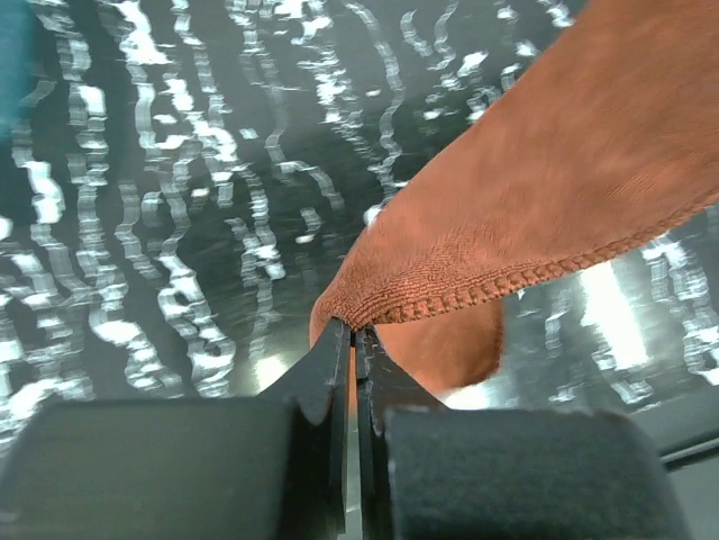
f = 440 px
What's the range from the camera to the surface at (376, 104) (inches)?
13.4 in.

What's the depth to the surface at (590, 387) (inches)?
12.2 in.

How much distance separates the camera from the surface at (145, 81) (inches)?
13.9 in.

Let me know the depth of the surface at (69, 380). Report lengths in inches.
12.9 in.

